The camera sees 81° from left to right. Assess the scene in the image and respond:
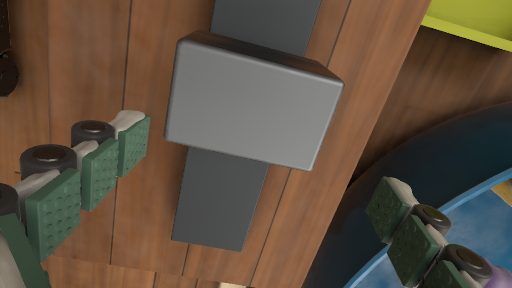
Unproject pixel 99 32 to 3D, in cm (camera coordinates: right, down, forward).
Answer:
(-21.2, -15.1, 40.5)

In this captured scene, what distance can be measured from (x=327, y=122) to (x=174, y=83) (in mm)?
131

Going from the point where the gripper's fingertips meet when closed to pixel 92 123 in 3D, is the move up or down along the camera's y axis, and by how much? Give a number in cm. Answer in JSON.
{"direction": "up", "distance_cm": 1.9}

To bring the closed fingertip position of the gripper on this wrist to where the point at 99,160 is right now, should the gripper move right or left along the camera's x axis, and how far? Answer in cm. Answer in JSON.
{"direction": "left", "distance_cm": 5.7}

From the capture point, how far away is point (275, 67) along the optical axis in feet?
0.77

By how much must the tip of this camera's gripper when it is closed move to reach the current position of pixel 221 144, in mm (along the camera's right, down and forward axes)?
(-34, -10, 112)

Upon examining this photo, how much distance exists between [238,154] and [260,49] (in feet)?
0.34

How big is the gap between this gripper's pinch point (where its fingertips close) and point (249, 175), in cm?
29.1

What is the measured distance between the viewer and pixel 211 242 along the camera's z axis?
0.49m

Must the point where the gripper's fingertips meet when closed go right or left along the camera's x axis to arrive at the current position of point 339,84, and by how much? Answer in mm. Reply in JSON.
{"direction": "right", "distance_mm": 64}

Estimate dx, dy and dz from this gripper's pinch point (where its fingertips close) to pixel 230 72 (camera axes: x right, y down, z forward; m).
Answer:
(-0.024, -0.067, 0.086)

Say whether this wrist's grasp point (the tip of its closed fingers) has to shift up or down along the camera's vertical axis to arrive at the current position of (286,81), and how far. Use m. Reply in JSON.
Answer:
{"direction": "up", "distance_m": 0.061}

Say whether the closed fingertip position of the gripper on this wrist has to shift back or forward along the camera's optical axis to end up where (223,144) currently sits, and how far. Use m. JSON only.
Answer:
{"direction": "forward", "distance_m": 0.112}

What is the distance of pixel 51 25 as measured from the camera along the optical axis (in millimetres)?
399

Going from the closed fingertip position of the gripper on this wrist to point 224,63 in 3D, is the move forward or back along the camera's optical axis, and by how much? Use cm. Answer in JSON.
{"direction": "forward", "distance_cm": 8.3}

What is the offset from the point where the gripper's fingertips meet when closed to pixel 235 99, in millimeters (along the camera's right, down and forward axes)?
(-21, -47, 95)

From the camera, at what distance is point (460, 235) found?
95.4 centimetres

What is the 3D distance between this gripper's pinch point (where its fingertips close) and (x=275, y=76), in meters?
0.11

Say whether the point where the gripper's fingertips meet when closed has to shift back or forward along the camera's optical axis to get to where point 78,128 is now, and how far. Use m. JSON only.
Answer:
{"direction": "back", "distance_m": 0.038}

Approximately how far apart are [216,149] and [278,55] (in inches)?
4.16
